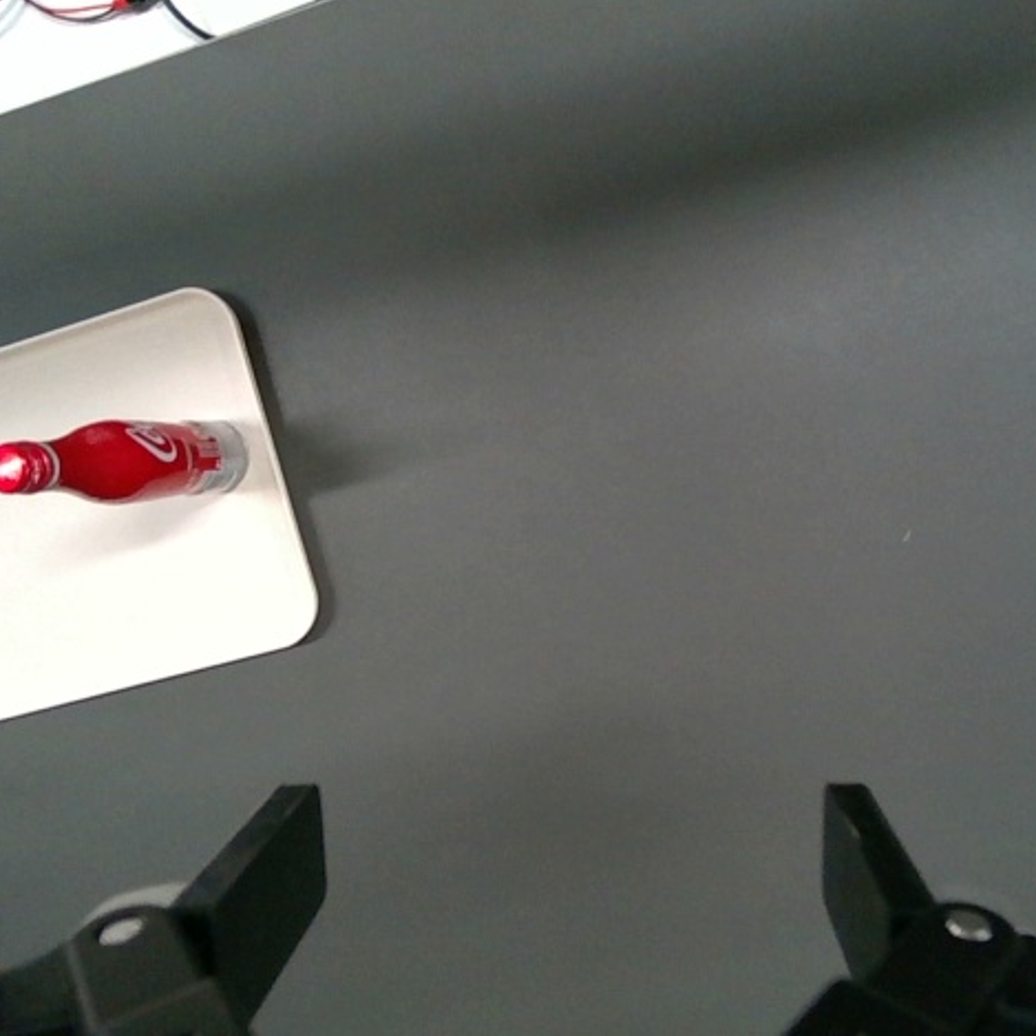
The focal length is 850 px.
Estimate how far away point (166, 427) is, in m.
0.536
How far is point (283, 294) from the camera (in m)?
0.600
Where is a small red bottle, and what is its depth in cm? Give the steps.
Position in the image: (118, 462)
Endpoints: (115, 420), (115, 504)
Apparent size = 504 − 420 = 84 px
True size ≈ 4.9 cm
Depth = focal length × true size ÷ apparent size = 850 × 4.9 ÷ 84 = 49.6 cm
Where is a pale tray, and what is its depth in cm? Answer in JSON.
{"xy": [100, 595], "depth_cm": 63.4}
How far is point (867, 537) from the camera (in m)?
0.573
